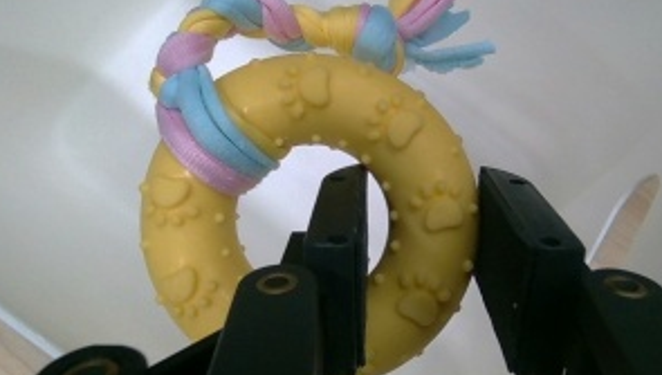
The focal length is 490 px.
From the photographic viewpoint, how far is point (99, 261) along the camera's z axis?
25.2cm

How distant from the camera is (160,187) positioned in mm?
96

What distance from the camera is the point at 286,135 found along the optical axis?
9.6cm

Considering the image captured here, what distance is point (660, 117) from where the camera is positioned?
0.534 feet

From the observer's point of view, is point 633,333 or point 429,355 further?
point 429,355

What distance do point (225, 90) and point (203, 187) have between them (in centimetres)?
1.9

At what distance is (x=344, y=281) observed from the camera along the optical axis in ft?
0.247

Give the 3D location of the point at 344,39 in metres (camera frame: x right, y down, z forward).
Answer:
(0.003, -0.034, 0.114)

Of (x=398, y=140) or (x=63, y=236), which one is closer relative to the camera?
(x=398, y=140)

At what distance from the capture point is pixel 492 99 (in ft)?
0.806

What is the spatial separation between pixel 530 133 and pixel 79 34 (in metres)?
0.232

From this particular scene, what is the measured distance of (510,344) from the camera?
0.077 metres

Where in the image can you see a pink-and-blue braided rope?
[279,23]

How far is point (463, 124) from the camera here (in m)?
0.259

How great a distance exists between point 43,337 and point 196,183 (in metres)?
0.043

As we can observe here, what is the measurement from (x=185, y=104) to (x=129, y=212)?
0.183m

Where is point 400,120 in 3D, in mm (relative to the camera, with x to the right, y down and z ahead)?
(13, -13, 91)
